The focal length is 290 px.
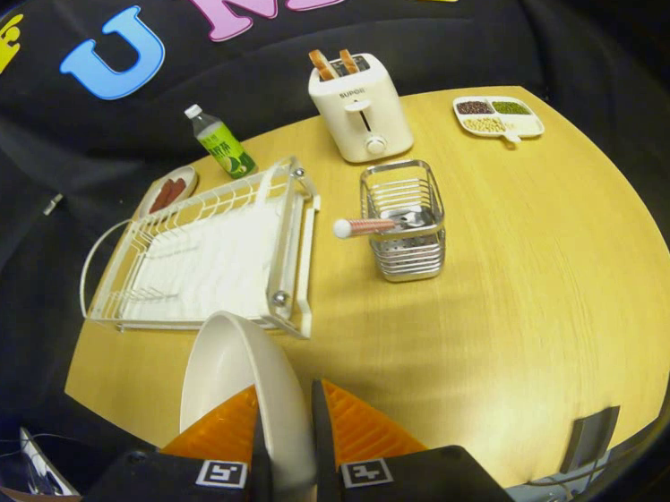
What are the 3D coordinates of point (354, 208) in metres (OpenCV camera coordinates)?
(0.028, -0.069, 0.417)

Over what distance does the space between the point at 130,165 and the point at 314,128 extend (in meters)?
0.618

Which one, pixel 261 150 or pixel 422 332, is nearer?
pixel 422 332

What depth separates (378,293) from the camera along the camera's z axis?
31.9 cm

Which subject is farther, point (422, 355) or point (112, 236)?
point (112, 236)

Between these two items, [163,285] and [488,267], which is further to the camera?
[163,285]

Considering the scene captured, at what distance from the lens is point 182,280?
442mm

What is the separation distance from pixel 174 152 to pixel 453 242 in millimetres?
809

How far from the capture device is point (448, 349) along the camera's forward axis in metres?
0.251

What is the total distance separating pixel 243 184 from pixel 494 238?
365 millimetres

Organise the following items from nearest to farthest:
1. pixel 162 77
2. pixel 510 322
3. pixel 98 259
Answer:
1. pixel 510 322
2. pixel 162 77
3. pixel 98 259

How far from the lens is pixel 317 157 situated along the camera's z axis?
1.773 feet

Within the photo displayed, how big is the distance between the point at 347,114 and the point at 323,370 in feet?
1.236

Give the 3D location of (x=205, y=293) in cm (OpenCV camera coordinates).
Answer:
(-19.2, 7.2, 40.3)

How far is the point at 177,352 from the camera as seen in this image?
1.175ft

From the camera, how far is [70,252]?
0.730 m

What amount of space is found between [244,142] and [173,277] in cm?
47.1

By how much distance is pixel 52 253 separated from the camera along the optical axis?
65.6 centimetres

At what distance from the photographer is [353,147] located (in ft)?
1.416

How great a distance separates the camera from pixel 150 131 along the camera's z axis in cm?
65.9

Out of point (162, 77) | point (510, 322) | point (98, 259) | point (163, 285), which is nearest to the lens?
point (510, 322)

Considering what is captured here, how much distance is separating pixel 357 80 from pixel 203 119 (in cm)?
28.5

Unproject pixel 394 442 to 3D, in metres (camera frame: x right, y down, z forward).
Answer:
(0.023, 0.073, 0.078)
